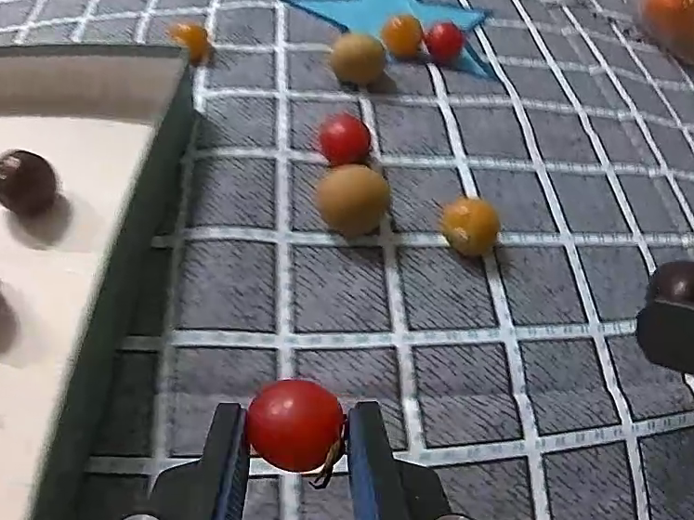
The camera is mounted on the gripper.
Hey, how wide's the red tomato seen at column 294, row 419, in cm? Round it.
roughly 2 centimetres
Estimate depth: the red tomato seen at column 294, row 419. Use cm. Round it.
roughly 11 centimetres
